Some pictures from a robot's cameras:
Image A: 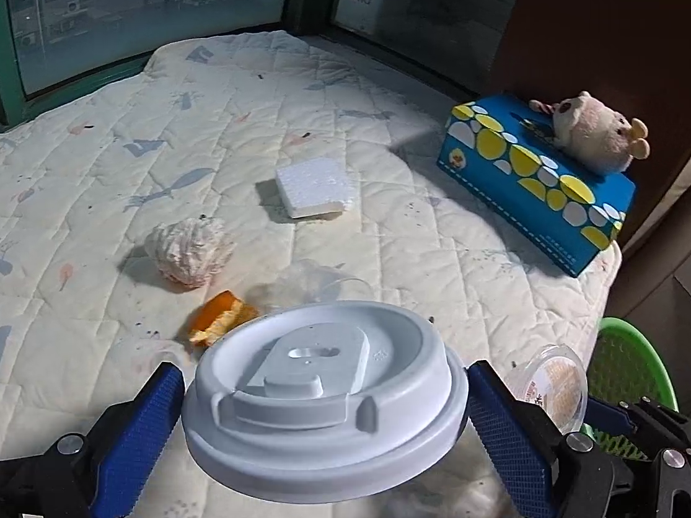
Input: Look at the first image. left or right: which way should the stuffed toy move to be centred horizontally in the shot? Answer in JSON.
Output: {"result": "left"}
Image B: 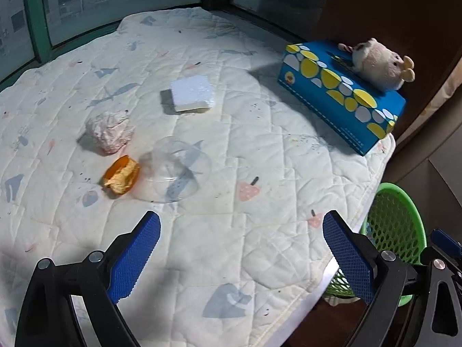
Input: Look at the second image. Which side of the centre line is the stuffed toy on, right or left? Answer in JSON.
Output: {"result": "right"}
